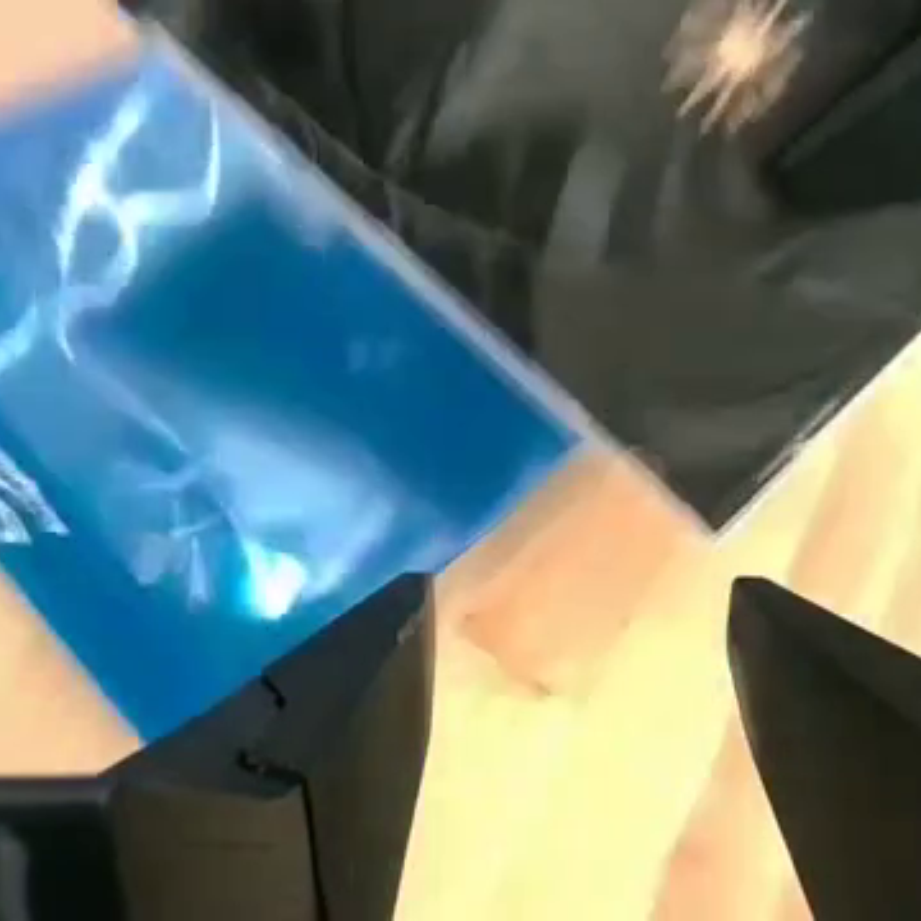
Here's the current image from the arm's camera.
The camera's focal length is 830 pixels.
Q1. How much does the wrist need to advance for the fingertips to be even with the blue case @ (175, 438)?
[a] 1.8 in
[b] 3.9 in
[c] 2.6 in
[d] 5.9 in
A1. b

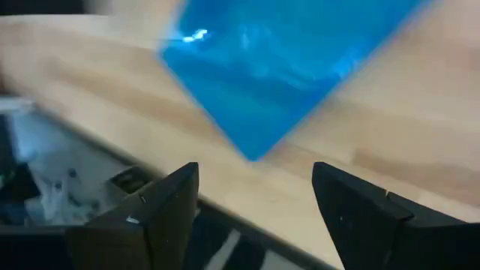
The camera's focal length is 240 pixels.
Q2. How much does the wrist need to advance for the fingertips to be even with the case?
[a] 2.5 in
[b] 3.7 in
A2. b

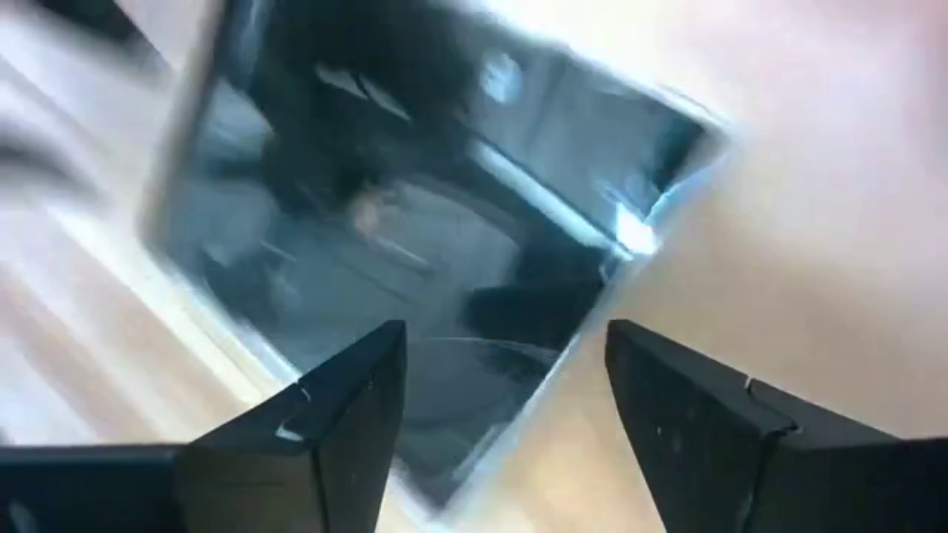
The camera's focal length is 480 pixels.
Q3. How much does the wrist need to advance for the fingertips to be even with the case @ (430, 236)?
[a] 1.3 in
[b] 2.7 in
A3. a

